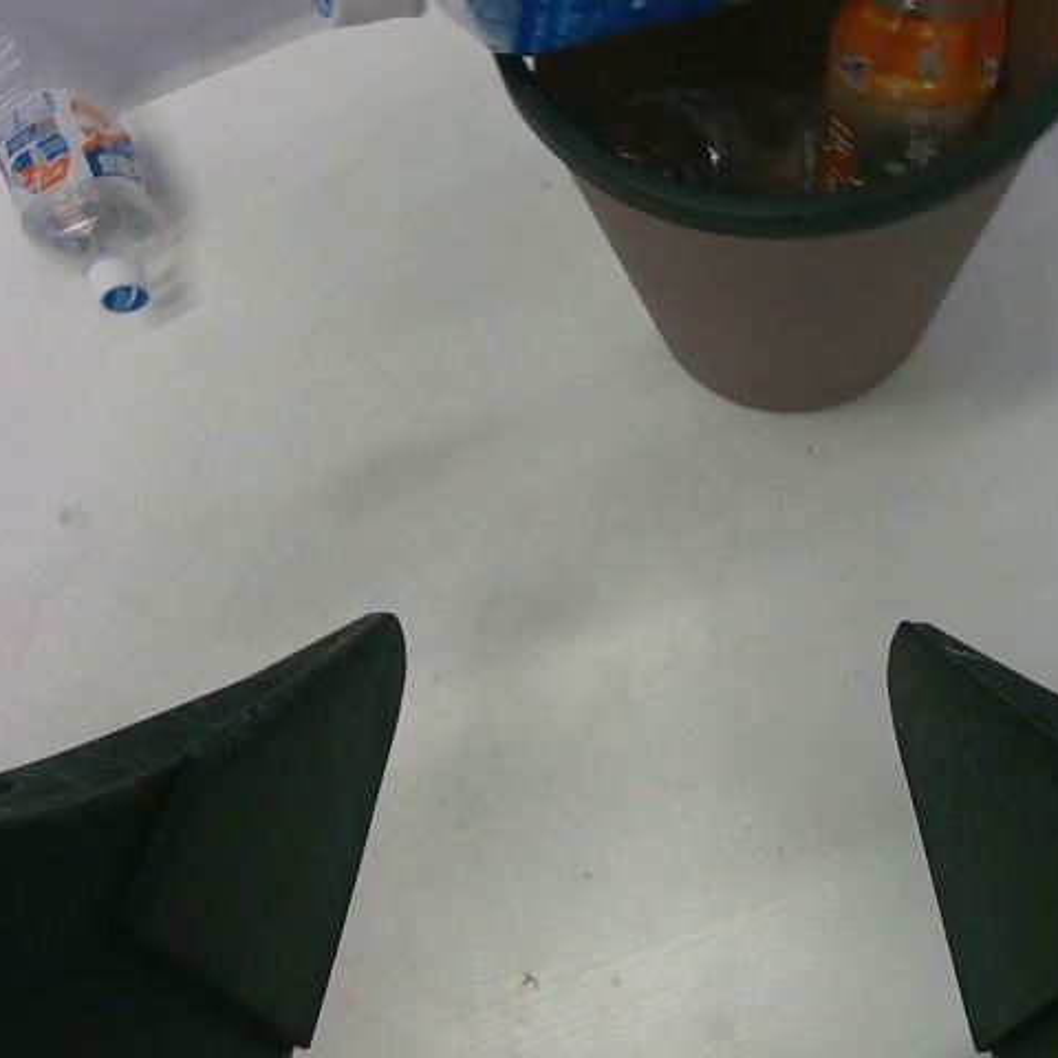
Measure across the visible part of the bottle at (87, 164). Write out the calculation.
True size ≈ 7.5 cm
Edges: (12, 197), (134, 145)
Size in pixels = √((134 − 12)² + (197 − 145)²) = 133 px
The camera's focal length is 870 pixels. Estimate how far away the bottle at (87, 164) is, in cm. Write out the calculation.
Depth = focal length × true size ÷ size in pixels = 870 × 7.5 ÷ 133 = 49.1 cm
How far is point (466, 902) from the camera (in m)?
0.457
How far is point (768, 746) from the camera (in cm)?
44.9
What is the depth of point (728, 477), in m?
0.475
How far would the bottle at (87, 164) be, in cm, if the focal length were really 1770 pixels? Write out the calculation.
Depth = focal length × true size ÷ size in pixels = 1770 × 7.5 ÷ 133 = 99.8 cm
